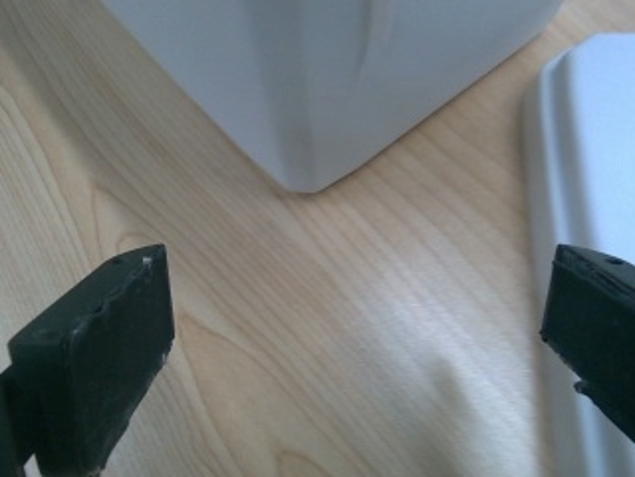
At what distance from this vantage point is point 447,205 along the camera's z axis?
0.548 ft

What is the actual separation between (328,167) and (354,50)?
0.048 metres

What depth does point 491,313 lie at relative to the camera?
0.487ft

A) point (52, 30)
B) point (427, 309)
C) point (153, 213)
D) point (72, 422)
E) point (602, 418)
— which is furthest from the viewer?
point (52, 30)

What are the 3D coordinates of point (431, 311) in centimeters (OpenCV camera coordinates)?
(4.0, 2.5, 15.0)

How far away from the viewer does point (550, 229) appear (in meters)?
0.147

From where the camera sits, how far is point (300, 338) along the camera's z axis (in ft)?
0.485

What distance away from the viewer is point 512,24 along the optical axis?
0.169 meters

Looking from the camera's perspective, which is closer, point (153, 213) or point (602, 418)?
point (602, 418)

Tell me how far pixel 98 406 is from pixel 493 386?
11.8 cm

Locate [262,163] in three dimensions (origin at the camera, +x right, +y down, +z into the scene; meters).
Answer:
(-0.021, -0.029, 0.166)

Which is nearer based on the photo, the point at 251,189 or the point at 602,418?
the point at 602,418

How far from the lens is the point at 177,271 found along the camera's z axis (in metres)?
0.161

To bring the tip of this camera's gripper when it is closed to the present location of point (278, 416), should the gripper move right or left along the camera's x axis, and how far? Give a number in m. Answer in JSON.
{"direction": "left", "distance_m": 0.021}

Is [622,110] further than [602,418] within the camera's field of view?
Yes

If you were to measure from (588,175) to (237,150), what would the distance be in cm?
13.2

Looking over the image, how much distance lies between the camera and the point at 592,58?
0.530 feet

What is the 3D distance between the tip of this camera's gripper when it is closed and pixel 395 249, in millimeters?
52

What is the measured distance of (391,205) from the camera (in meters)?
0.168

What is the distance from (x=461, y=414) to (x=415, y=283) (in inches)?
1.77

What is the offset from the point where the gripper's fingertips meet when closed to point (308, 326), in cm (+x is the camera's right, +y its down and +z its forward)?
(-1.2, 2.4, 3.7)

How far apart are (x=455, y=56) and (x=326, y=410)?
130 millimetres

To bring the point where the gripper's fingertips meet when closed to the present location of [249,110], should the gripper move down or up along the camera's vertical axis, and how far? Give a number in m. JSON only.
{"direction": "up", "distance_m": 0.048}

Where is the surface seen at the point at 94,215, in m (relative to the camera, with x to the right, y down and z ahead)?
(-0.090, -0.009, 0.173)

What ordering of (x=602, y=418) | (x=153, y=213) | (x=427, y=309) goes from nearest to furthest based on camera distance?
(x=602, y=418)
(x=427, y=309)
(x=153, y=213)

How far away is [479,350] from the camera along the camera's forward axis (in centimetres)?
14.3

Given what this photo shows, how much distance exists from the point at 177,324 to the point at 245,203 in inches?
2.08
